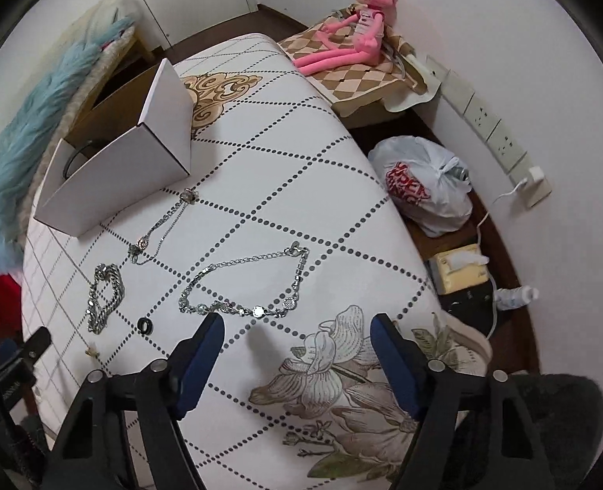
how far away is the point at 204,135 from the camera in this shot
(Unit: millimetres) 197
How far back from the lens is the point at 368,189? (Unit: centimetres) 15.4
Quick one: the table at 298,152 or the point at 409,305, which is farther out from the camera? table at 298,152
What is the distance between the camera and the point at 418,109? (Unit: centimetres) 58.9
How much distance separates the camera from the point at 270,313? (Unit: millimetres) 138
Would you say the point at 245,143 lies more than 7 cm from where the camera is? Yep.
